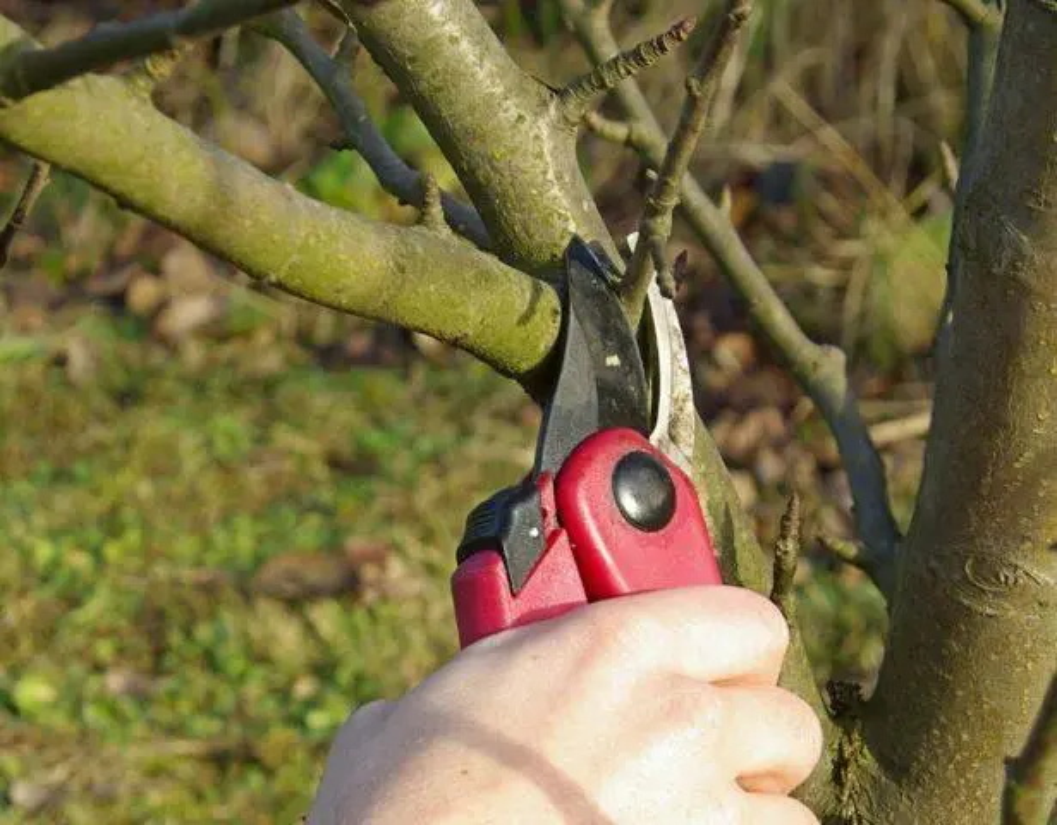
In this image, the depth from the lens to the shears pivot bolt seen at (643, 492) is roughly 0.468 m.
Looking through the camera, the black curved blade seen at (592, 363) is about 0.479 m away.
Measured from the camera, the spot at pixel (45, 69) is 0.363 m away.
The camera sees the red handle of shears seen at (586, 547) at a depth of 0.465 m.
